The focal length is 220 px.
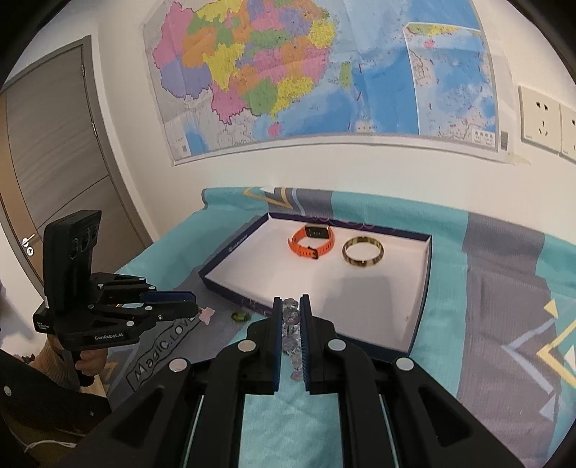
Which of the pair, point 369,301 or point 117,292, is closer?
point 117,292

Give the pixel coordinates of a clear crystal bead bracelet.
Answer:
(290, 319)

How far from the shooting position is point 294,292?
286 millimetres

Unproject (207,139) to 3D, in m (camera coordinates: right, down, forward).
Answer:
(-0.228, -0.304, 0.532)

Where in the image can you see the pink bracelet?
[207,313]

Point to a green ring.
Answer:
(239, 317)

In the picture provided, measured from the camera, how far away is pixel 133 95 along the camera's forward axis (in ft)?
1.981

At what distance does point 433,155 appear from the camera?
26.5 centimetres

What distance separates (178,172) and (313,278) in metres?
0.701

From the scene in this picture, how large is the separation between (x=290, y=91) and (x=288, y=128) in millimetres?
77

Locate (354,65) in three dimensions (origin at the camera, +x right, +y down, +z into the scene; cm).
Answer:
(10.2, -28.5, 24.4)

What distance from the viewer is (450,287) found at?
0.224 metres

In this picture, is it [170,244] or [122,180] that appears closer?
[170,244]

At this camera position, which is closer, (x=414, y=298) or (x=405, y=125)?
(x=414, y=298)

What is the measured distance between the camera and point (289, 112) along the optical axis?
36.3 centimetres

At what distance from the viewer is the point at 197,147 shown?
22.67 inches

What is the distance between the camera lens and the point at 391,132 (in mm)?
287

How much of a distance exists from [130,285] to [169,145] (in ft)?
2.231

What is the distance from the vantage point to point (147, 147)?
2.512 ft

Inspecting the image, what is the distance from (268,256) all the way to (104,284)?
0.816ft
